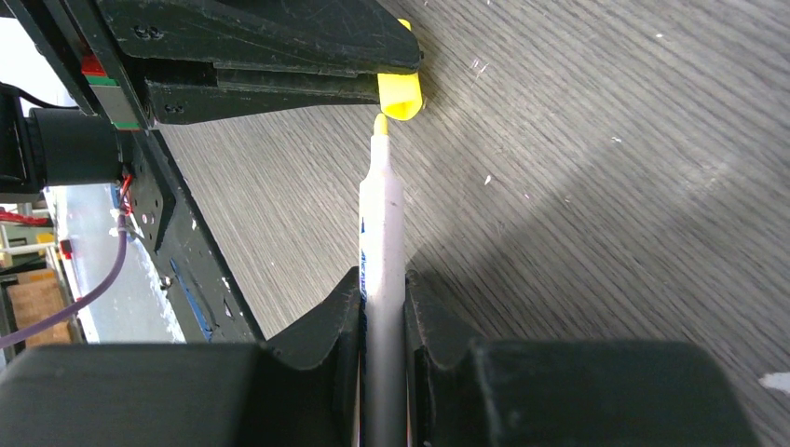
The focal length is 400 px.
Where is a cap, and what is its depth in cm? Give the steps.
Position in the image: (401, 97)
Edges: (399, 75), (402, 120)
Size in the image = sqrt((402 - 399)^2 + (120 - 75)^2) = 45 px
True size: about 1.4 cm
Distance from the camera = focal length * true size / size in the image = 400 * 1.4 / 45 = 12.4 cm
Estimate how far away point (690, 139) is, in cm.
8.8
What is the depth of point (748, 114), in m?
0.081
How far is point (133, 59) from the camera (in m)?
0.108
